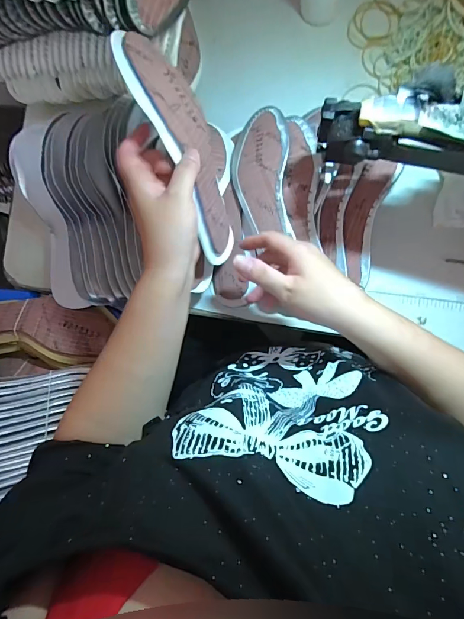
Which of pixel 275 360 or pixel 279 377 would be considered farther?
pixel 275 360

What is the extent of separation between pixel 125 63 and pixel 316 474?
356 mm

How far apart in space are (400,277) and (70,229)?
45.2 cm

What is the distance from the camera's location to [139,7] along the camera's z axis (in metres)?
0.339

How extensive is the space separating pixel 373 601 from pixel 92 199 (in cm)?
46.9

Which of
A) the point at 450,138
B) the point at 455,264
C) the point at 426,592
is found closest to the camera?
the point at 426,592

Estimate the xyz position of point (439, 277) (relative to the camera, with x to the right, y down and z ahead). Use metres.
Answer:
(0.273, -0.042, 0.463)

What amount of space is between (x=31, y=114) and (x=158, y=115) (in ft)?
1.190

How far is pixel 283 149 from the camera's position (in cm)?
41.9

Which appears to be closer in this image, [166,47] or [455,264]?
[166,47]

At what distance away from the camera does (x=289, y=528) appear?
0.587 feet

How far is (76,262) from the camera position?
478mm

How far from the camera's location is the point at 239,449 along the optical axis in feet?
0.731

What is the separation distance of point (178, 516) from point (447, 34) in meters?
0.578

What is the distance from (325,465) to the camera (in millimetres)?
211

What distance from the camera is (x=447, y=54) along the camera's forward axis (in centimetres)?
42.1

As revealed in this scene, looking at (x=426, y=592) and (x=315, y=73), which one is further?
(x=315, y=73)

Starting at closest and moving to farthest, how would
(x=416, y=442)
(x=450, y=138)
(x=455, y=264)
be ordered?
(x=416, y=442)
(x=450, y=138)
(x=455, y=264)

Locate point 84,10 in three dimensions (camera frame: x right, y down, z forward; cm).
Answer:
(-14.3, -29.0, 34.1)

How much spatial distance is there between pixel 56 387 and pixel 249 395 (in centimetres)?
29.0

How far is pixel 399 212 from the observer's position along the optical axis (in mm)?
472

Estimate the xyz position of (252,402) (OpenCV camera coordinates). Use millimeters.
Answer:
(16, 73, 276)

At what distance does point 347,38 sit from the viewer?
18.80 inches
